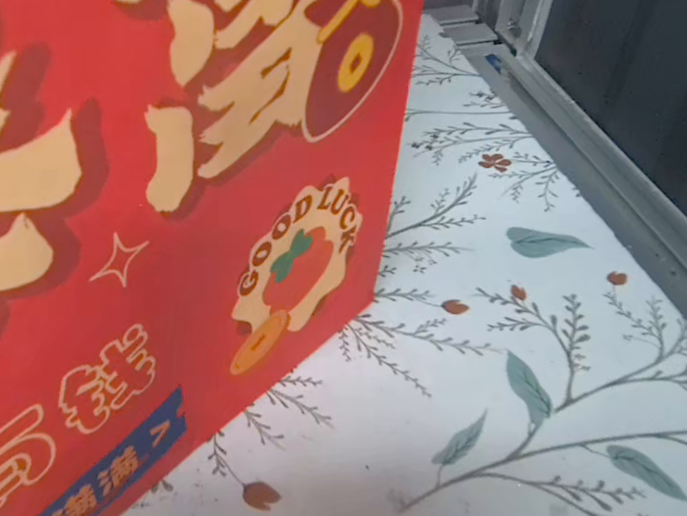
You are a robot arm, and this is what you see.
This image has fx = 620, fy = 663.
[request] Estimate the depth separation of the spot at (452, 13) relative to the spot at (677, 440). Answer in a sentence.
[reply] Depth difference is 23.3 cm.
[request] Tell me if the spot at (48, 0) is nearer to the camera than 5 cm. Yes or no?
[reply] no
[request] What's the camera depth reading for the spot at (502, 80)? Answer in a sentence.
[reply] I'd say 40.4 cm.
[request] distance from the spot at (501, 378) to the spot at (579, 433)? Tell me briefly.
[reply] Straight line: 2.9 cm.
[request] Can you tell how far the spot at (9, 240) is from the camera? Tell me briefly.
[reply] Roughly 10.6 cm.
[request] Estimate the distance from the camera to the spot at (579, 433). Tell me briefly.
[reply] Approximately 24.3 cm.
[request] What distance separates the spot at (501, 378) from the camera? Tell me briefly.
[reply] About 25.4 cm.
